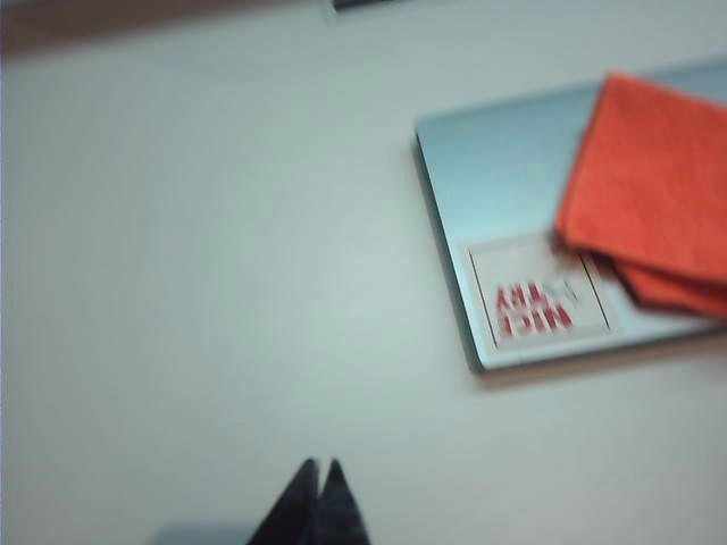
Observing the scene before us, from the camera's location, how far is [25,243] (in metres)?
0.462

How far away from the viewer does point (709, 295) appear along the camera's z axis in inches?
13.45

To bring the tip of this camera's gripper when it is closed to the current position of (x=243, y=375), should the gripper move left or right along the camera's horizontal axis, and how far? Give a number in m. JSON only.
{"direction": "left", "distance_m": 0.086}

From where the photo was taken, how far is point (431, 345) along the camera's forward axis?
37.4 cm

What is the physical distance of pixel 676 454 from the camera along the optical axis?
0.321m

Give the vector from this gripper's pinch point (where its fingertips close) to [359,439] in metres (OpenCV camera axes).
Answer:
(0.000, 0.074, 0.252)

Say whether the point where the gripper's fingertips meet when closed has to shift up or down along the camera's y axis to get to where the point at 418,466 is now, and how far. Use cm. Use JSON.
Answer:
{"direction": "down", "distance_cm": 8.7}

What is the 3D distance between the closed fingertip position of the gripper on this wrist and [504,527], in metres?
0.261

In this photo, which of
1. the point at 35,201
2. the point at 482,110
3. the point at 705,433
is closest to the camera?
the point at 705,433

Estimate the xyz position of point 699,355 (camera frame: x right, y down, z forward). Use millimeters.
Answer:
(220, 55, 350)

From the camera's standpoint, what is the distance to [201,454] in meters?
0.353

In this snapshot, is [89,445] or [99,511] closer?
[99,511]

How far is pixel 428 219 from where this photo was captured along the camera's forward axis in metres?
0.428

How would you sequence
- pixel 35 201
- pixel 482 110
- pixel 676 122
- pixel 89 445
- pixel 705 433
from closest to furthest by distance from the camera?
1. pixel 705 433
2. pixel 89 445
3. pixel 676 122
4. pixel 482 110
5. pixel 35 201

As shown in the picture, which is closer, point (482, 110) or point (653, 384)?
point (653, 384)

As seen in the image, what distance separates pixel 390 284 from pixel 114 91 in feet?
1.249

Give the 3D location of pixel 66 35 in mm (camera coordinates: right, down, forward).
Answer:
(-362, -281, 609)

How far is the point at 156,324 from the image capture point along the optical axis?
1.338ft

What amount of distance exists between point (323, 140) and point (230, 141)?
0.299 feet

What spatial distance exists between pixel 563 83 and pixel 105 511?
1.673 feet

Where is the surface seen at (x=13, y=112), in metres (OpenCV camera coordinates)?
(-0.385, -0.172, 0.552)

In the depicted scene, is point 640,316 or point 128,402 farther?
point 128,402

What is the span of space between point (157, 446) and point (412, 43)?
1.458 feet

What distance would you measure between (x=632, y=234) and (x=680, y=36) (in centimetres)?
27.4

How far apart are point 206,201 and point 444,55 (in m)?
0.278

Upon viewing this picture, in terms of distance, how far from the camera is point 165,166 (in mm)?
489

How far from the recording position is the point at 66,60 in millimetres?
585
